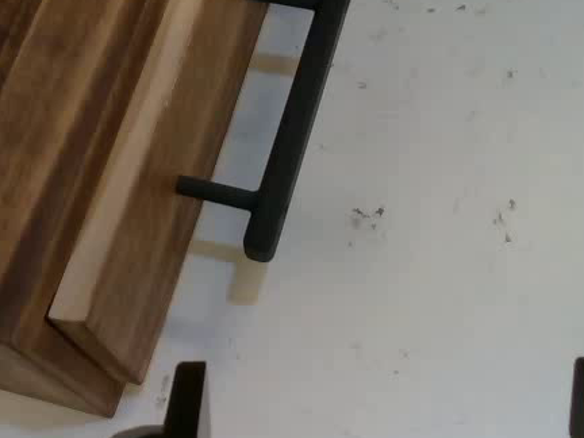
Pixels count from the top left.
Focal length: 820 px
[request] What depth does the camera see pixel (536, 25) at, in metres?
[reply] 0.510 metres
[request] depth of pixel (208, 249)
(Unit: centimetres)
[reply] 46.2 centimetres
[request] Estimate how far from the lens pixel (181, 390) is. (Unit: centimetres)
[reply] 15.8 centimetres
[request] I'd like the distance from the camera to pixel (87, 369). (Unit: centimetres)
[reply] 37.0 centimetres
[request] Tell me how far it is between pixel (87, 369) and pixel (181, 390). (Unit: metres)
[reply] 0.227 metres
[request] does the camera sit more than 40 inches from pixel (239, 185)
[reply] No
